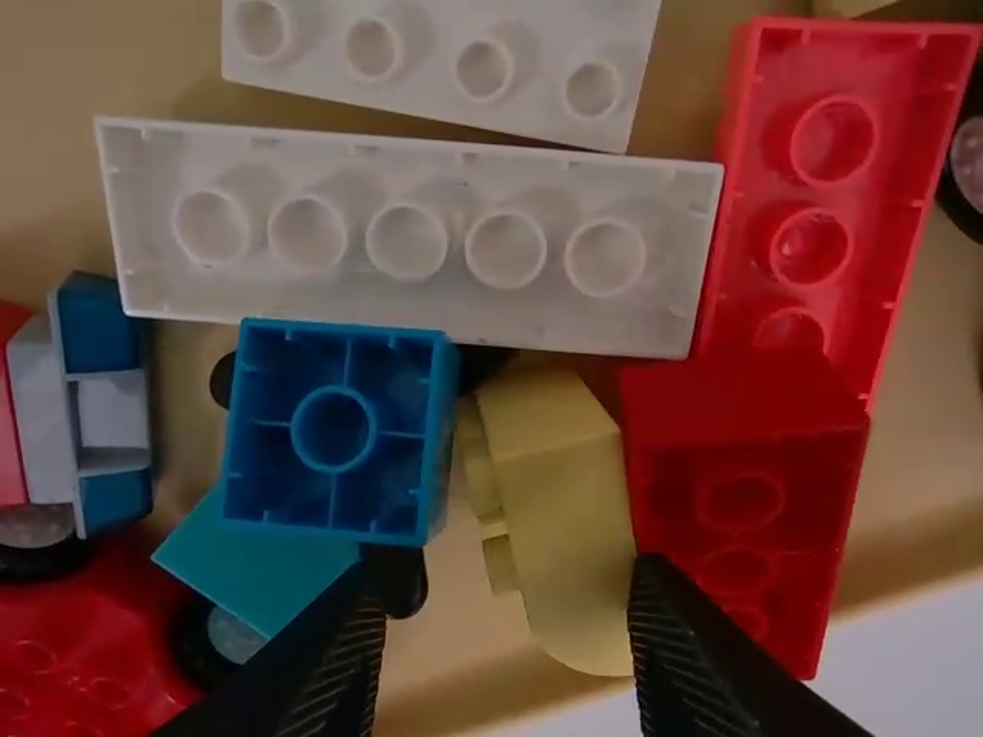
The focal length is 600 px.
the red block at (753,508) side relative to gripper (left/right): right
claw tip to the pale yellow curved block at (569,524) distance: 16 mm
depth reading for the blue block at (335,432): 92 mm
